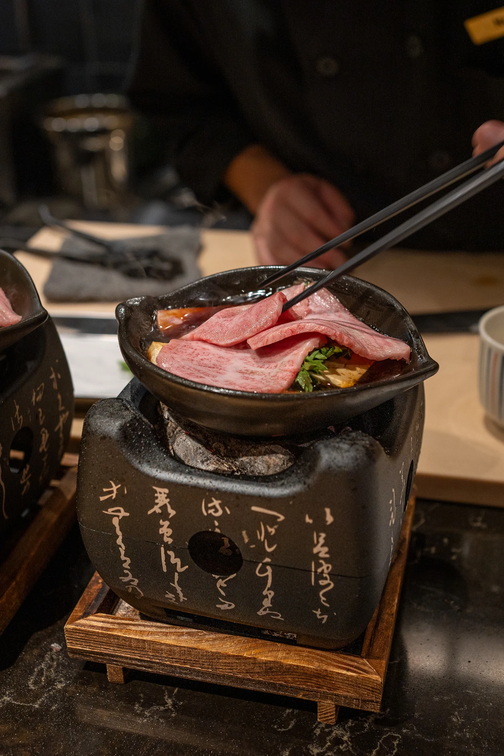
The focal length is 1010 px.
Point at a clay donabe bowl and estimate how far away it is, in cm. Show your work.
Pixel: (270, 404)
Endpoints: (122, 352), (437, 366)
Span in the image = sqrt((437 - 122)^2 + (366 - 352)^2) = 315 px
Actual span ≈ 14.0 cm
Distance from the camera = focal length * actual span / span in the image = 1010 * 14.0 / 315 = 44.9 cm
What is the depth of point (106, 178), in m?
1.32
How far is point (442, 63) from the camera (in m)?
0.77
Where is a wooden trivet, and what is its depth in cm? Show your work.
Pixel: (240, 653)
Endpoints: (68, 641), (385, 656)
Span in the image = sqrt((385 - 68)^2 + (656 - 641)^2) = 317 px
Actual span ≈ 15.0 cm
Distance from the camera = focal length * actual span / span in the image = 1010 * 15.0 / 317 = 47.8 cm
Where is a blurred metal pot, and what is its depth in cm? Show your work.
Pixel: (91, 147)
Endpoints: (80, 95), (104, 209)
Span in the image = sqrt((104 - 80)^2 + (209 - 95)^2) = 116 px
Actual span ≈ 15.0 cm
Distance from the camera = focal length * actual span / span in the image = 1010 * 15.0 / 116 = 130.6 cm
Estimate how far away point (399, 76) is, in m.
0.78
